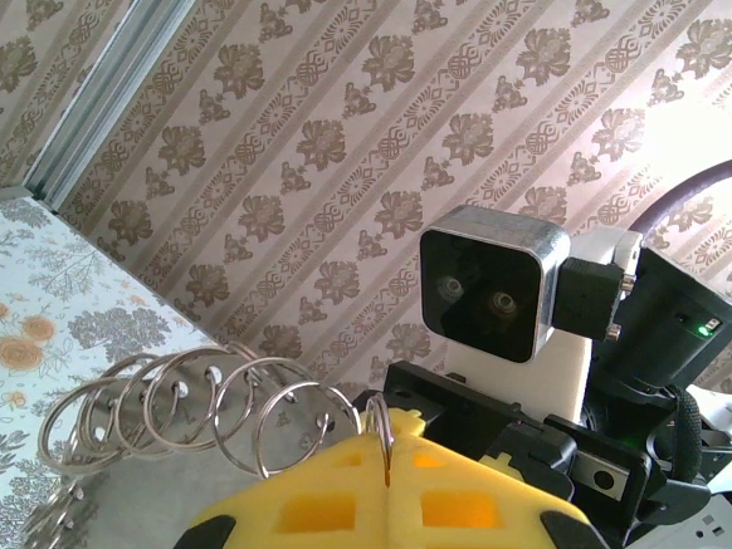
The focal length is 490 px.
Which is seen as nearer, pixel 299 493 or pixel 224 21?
pixel 299 493

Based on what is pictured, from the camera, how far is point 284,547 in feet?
0.192

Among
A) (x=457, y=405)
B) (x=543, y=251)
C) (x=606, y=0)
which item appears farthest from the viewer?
(x=606, y=0)

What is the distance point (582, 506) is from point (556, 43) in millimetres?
597

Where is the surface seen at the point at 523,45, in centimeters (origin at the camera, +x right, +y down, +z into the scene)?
(19.7, -28.6, 60.6)

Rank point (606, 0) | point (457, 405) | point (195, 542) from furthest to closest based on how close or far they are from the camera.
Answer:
point (606, 0) → point (457, 405) → point (195, 542)

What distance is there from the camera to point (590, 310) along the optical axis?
0.468 ft

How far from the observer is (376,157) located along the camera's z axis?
0.661m

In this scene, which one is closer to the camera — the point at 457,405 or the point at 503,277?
the point at 503,277

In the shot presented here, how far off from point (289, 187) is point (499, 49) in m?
0.326

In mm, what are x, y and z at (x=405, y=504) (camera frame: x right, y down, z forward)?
(5, 31, 66)

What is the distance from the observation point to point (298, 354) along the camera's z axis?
2.489 ft

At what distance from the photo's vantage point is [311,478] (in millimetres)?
73

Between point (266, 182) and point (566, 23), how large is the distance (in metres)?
0.435

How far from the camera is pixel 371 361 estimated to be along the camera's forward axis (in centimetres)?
75.1

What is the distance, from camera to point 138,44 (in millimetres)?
625

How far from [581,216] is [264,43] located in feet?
1.568

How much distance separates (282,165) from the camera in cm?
67.4

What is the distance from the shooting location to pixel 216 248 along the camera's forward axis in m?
0.718

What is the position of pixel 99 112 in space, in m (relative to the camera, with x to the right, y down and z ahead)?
(-0.354, -0.216, 0.656)

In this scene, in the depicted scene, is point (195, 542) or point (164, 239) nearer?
point (195, 542)

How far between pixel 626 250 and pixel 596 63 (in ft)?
1.824

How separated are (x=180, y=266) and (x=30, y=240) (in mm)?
197
